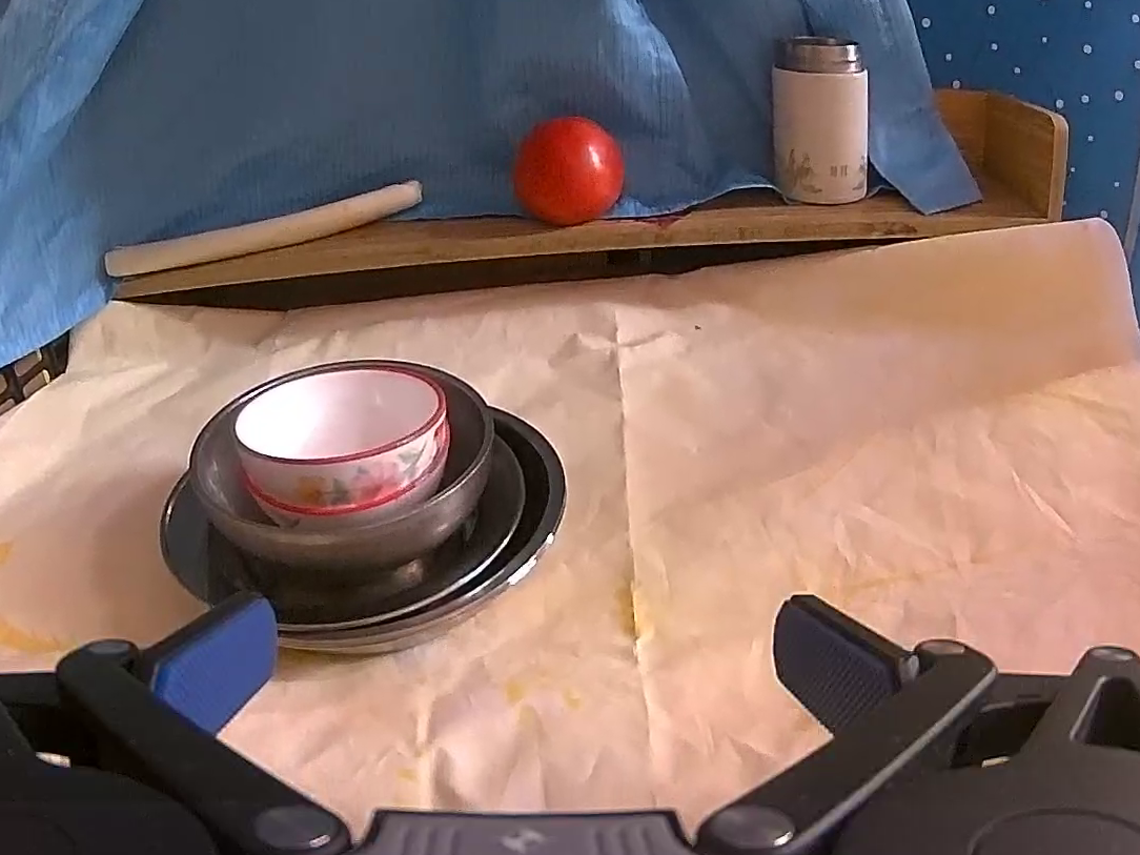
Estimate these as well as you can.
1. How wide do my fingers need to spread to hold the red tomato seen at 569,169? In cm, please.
around 7.7 centimeters
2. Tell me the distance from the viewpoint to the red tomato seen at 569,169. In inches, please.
around 19.7 inches
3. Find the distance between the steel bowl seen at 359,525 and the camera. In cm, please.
around 27.0 centimeters
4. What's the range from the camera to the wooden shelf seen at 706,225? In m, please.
around 0.487 meters
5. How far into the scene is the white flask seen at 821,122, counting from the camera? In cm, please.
around 49.2 centimeters
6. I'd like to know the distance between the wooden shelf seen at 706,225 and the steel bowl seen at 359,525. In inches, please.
around 12.8 inches
